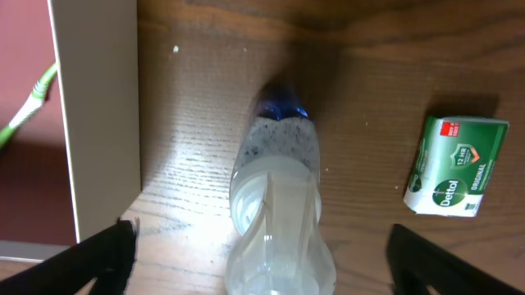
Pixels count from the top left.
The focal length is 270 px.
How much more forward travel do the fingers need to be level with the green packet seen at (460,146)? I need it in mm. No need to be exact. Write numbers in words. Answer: One hundred nineteen millimetres.
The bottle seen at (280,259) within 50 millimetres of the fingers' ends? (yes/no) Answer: Yes.
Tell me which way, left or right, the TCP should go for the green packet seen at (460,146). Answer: Right.
